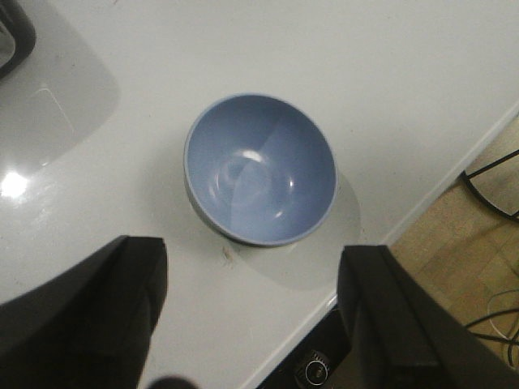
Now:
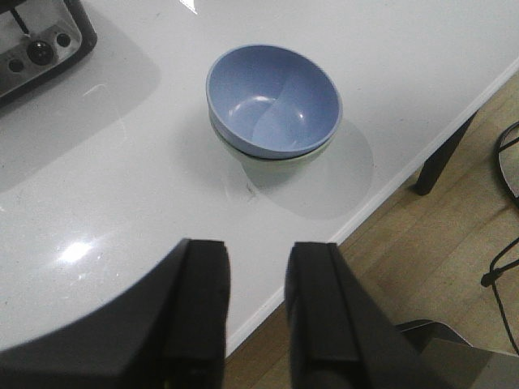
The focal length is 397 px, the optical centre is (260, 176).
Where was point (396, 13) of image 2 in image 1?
[397, 28]
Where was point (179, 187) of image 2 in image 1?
hidden
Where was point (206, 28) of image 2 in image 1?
[176, 29]
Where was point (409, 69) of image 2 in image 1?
[405, 106]
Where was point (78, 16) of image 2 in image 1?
[11, 20]
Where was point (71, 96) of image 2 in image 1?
[6, 116]
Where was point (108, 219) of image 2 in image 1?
hidden
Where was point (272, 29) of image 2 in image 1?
[257, 38]
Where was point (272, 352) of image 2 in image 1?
hidden
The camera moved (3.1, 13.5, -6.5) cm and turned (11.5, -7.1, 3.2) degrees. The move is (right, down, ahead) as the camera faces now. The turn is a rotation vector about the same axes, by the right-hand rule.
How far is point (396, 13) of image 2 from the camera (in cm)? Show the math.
Match in image 1: (397, 28)
Lens distortion: small
Corrected for the turn = (397, 28) rotated by (-11.5, 7.1, -3.2) degrees = (439, 100)
Parallax in y = 100 − 13 = 87 px
Pixels from centre = 100 − 176 = -76 px
Depth = (focal length × move down − pixels from centre × move ahead) / parallax = (397 × 13.5 − (-76) × (-6.5)) / 87 = (5359.5 − 494) / 87 = 4865.5 / 87 = 55.9 cm
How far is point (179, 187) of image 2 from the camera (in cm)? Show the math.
Match in image 1: hidden, so can't triangulate
Estimated depth ≈ 42.1 cm
